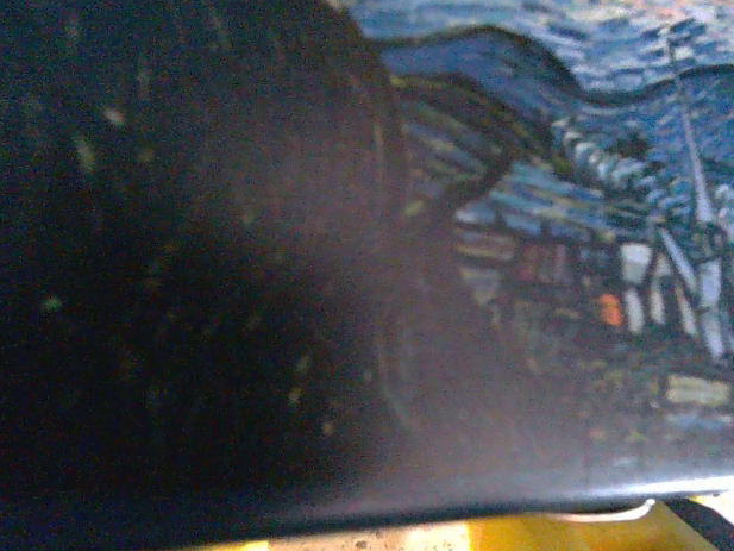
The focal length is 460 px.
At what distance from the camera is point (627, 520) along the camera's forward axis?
5.7 centimetres

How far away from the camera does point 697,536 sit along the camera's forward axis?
0.178 feet

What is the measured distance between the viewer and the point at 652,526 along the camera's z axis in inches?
2.23

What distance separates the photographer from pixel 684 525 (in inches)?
2.21

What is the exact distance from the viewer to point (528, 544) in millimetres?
56

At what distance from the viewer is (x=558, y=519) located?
0.188ft
